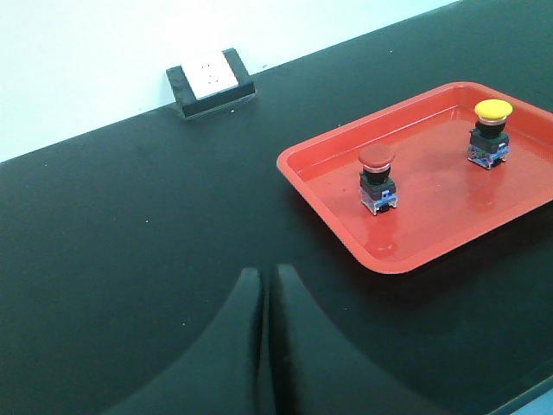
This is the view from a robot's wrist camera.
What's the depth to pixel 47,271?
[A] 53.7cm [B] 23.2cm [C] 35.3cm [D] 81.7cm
[A] 53.7cm
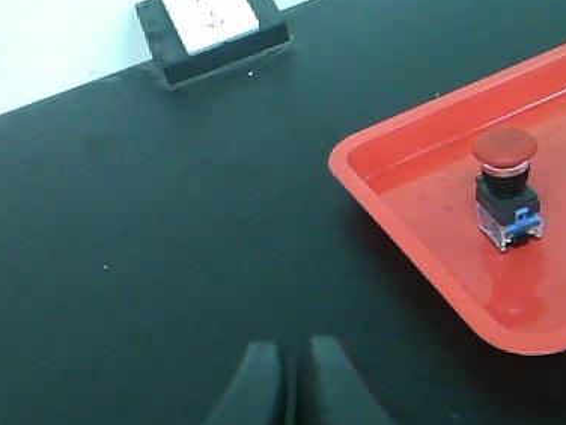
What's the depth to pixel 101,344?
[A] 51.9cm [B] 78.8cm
[A] 51.9cm
